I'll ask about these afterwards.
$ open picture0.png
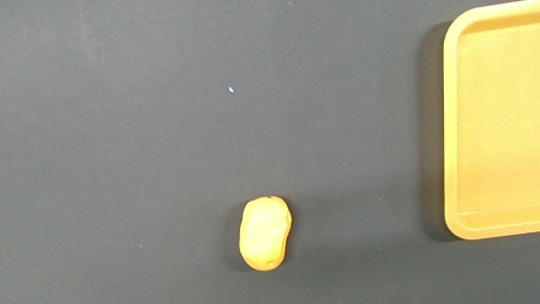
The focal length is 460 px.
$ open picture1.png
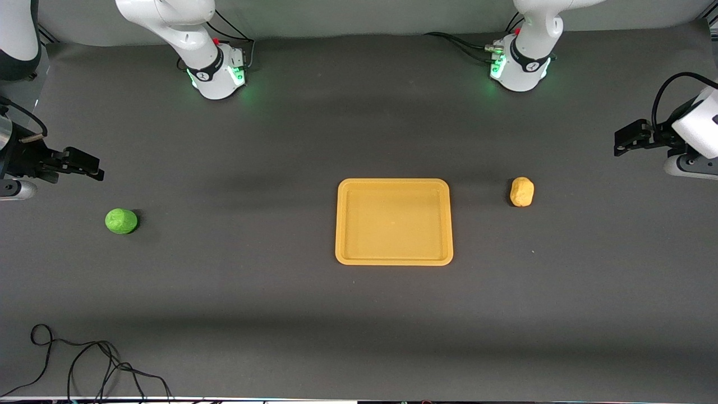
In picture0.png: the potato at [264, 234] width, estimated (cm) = 6.0
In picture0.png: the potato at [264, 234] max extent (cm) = 9.2
